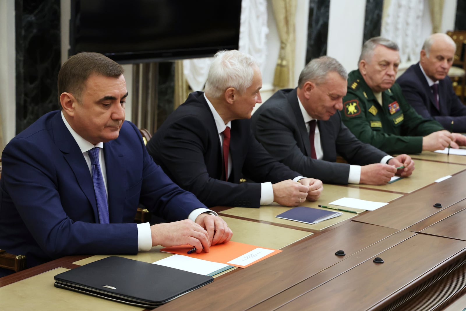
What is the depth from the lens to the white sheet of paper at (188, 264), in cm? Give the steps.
Edges: (152, 263), (233, 267)
Actual size across the view ≈ 25.8 cm
Size in the image = √((233 - 152)² + (267 - 263)²) = 81 px
Focal length ≈ 610 px
Distance = focal length × actual size / size in the image = 610 × 25.8 / 81 = 194.3 cm
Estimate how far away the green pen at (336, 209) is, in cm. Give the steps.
Edges: (318, 205), (358, 213)
Actual size across the view ≈ 19.0 cm
Size in the image = √((358 - 318)² + (213 - 205)²) = 41 px
Distance = focal length × actual size / size in the image = 610 × 19.0 / 41 = 282.7 cm
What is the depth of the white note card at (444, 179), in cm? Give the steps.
Edges: (435, 182), (451, 175)
Actual size across the view ≈ 9.8 cm
Size in the image = √((451 - 435)² + (182 - 175)²) = 17 px
Distance = focal length × actual size / size in the image = 610 × 9.8 / 17 = 351.6 cm
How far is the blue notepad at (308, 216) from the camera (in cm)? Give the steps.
Edges: (276, 216), (341, 213)
Actual size across the view ≈ 28.3 cm
Size in the image = √((341 - 276)² + (216 - 213)²) = 65 px
Distance = focal length × actual size / size in the image = 610 × 28.3 / 65 = 265.6 cm
